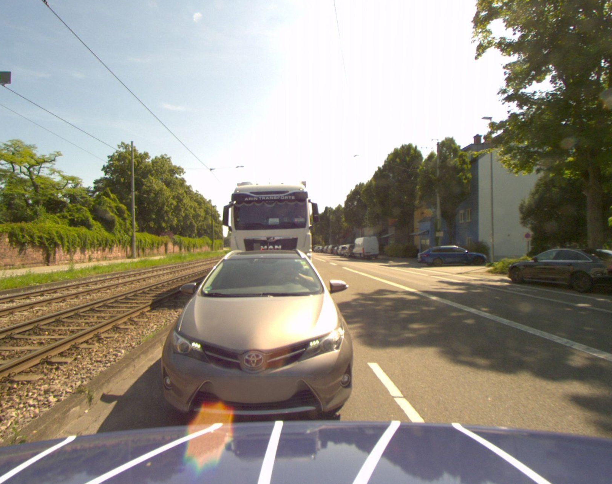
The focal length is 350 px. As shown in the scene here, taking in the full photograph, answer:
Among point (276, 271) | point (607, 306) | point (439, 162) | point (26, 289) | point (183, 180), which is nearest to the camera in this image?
point (276, 271)

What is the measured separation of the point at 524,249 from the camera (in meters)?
32.6

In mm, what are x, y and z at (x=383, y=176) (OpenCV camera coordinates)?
(8968, -7718, 42321)

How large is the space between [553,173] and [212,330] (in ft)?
65.1

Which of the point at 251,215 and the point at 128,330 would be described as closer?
the point at 128,330

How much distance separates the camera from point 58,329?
263 inches

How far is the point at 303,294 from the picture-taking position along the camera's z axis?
15.0 ft

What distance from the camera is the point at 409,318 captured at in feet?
25.2

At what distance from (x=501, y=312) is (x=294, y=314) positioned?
689 cm

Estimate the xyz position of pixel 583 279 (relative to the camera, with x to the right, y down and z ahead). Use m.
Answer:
(8.76, 1.21, 11.73)

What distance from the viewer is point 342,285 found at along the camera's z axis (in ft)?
44.9

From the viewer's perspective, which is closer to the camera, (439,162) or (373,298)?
(373,298)

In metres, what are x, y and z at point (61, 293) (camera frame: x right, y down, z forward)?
(-8.67, 1.82, 11.50)

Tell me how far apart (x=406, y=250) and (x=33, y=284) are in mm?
35261

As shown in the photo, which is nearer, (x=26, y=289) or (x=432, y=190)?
(x=26, y=289)

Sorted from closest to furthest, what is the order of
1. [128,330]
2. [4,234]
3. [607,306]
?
[128,330] < [607,306] < [4,234]

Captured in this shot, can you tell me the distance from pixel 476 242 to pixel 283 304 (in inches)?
1254

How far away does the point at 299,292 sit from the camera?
4625 mm

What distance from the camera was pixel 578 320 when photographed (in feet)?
25.6

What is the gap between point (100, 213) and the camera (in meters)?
28.6

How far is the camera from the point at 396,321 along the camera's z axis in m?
7.31

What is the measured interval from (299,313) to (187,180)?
65116 mm

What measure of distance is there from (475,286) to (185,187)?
58.9 meters
